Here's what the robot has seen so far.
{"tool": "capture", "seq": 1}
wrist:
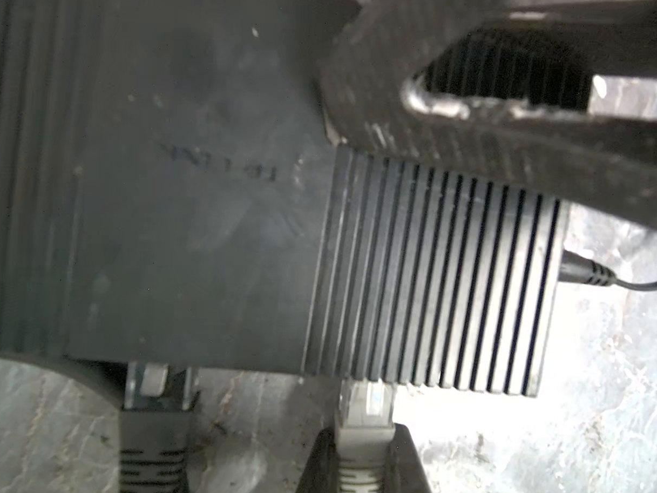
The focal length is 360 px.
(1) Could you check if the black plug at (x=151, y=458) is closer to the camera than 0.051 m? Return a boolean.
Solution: false
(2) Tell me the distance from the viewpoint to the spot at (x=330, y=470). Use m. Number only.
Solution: 0.080
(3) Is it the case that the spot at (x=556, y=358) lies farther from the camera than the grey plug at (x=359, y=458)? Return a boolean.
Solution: true
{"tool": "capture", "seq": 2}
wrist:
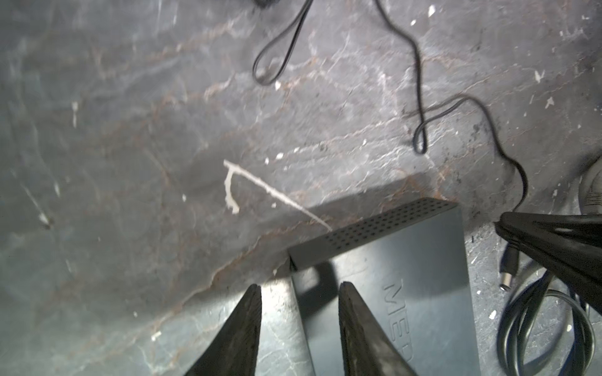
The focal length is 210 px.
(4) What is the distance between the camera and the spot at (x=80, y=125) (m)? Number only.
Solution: 0.090
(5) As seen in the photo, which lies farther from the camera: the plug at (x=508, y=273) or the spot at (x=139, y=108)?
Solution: plug at (x=508, y=273)
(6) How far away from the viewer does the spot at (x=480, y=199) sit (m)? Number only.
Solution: 0.158
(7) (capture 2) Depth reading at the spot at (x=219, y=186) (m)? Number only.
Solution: 0.107
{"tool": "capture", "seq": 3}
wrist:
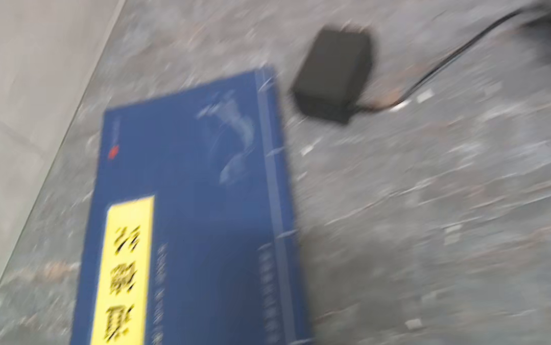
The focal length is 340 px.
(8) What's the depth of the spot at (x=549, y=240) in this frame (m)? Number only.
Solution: 0.155
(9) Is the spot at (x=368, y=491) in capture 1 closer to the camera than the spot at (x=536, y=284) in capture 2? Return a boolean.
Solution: true
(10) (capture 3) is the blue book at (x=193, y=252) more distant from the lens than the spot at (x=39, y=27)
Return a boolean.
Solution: false
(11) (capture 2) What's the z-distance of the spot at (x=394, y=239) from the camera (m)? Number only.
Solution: 0.108
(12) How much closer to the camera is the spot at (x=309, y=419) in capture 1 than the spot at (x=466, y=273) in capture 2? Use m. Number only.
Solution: 0.027
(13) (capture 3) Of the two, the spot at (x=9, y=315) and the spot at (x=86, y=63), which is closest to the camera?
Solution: spot at (x=9, y=315)
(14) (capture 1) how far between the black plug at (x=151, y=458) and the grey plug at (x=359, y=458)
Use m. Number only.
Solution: 0.042
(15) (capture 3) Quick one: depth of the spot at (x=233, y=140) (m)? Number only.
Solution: 0.216
